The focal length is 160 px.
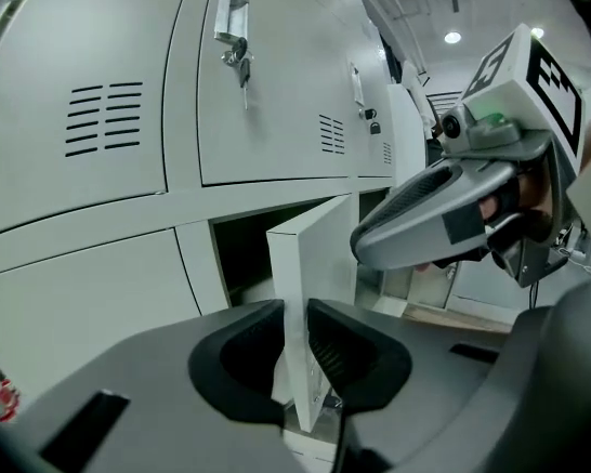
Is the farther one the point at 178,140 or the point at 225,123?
the point at 225,123

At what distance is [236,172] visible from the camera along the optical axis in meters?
0.161

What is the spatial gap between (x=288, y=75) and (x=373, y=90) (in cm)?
34.6

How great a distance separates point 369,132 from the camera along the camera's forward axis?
335 mm

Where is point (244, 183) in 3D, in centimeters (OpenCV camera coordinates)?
(-5.8, -5.9, 17.2)

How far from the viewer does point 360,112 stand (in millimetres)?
296

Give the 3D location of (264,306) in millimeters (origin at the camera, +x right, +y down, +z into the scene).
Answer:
(-18, 43, 95)

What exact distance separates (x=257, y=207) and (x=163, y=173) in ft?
0.336

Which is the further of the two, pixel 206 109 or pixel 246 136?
pixel 246 136

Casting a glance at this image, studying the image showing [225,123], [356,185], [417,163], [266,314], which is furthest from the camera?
[417,163]

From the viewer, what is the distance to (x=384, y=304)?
62.7 centimetres

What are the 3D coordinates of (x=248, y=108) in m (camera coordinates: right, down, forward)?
(-0.054, -0.144, 0.150)

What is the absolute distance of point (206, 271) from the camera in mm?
161

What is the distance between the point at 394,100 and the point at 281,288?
2.328ft

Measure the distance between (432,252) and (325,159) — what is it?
22.0cm

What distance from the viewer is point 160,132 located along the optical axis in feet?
0.340

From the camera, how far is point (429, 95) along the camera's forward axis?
848 mm

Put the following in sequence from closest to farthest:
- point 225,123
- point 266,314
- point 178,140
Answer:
point 266,314, point 178,140, point 225,123

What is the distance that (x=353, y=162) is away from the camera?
0.992 feet

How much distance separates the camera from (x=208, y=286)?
0.165 metres

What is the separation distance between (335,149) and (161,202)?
0.264 meters

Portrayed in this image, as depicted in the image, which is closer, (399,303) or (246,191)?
(246,191)

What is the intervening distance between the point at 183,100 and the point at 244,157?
86 mm
